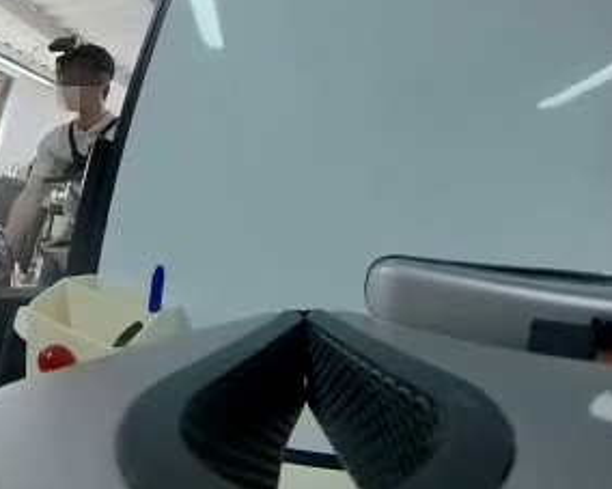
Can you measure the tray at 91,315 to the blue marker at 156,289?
Around 9.0 centimetres, point to point.
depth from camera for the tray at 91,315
I'd estimate 31.3 centimetres.
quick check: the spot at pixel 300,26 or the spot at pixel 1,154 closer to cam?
the spot at pixel 300,26
